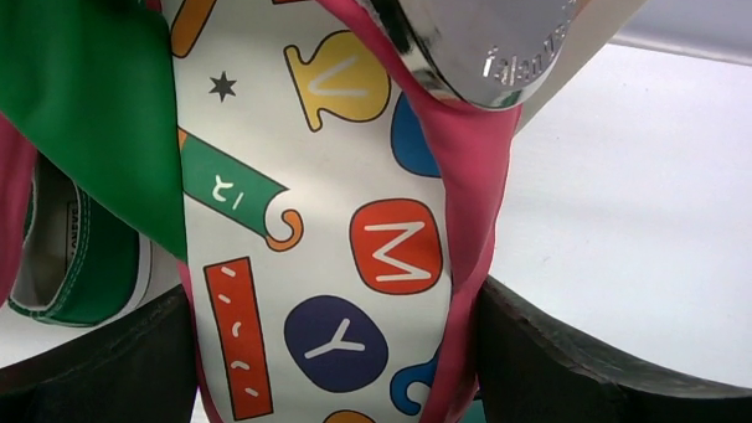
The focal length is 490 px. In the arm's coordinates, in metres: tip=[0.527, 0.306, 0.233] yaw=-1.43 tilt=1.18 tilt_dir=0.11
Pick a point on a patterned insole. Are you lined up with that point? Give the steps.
Patterned insole: at (331, 233)
Going straight down, the gripper lands at: (340, 286)
Gap right in the image ≈ -0.004 m
Gap up in the image ≈ 0.004 m
Image right, in the arm's axes = (cos(yaw), sin(yaw)) = (cos(-1.43), sin(-1.43)) = (0.140, -0.990)
Image up, in the arm's axes = (-sin(yaw), cos(yaw)) = (0.990, 0.140)
Move = gap right * image right + gap up * image up = -0.004 * (0.140, -0.990) + 0.004 * (0.990, 0.140) = (0.003, 0.005) m
Target = tip + move = (0.527, 0.306) + (0.003, 0.005) = (0.530, 0.311) m
Distance to move = sqrt(0.003^2 + 0.005^2) = 0.006 m
Lined up (within 0.02 m)? 0.006 < 0.02, so yes
